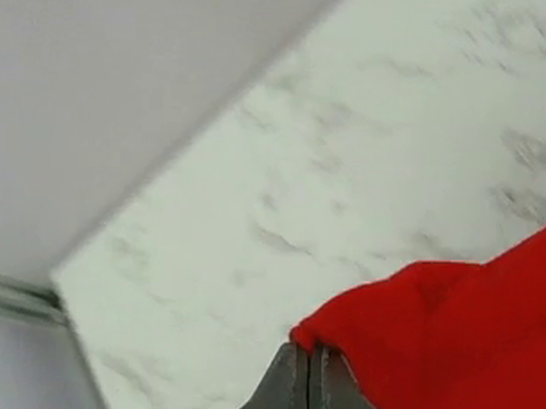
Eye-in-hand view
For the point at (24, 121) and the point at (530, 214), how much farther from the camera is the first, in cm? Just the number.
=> 10
